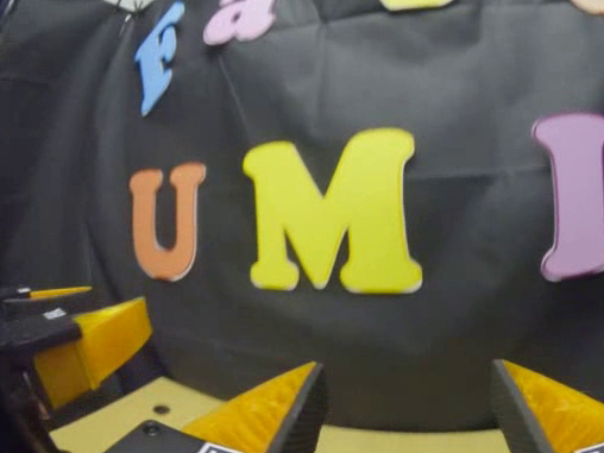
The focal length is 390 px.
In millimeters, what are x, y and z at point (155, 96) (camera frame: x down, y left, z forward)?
(-441, 496, 1076)

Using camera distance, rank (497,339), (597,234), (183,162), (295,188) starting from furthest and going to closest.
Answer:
(183,162)
(295,188)
(497,339)
(597,234)

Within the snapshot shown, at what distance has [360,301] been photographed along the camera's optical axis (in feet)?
2.310

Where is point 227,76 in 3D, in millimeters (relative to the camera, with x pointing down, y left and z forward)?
(-435, 220, 917)

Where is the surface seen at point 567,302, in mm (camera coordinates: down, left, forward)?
(168, -462, 538)

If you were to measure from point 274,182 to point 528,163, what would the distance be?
0.511 m

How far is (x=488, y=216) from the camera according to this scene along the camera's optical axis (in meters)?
0.585

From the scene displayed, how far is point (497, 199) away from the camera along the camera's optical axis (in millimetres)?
577

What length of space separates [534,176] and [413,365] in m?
0.463

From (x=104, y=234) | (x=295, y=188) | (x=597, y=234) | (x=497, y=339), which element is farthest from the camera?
(x=104, y=234)

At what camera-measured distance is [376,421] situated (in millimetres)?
722

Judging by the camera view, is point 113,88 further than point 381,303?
Yes

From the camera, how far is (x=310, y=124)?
0.763 meters

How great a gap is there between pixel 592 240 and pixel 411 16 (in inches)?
25.79

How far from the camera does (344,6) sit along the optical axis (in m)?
0.753

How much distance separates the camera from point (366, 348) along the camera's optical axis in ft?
2.279

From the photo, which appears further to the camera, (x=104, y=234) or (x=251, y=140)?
(x=104, y=234)

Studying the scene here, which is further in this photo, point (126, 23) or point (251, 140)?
point (126, 23)

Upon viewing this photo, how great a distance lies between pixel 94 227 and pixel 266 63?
864 mm

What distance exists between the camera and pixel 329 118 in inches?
29.35

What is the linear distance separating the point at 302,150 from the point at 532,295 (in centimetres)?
55.5

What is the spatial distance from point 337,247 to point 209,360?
0.518 m

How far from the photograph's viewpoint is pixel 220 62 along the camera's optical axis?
942 millimetres
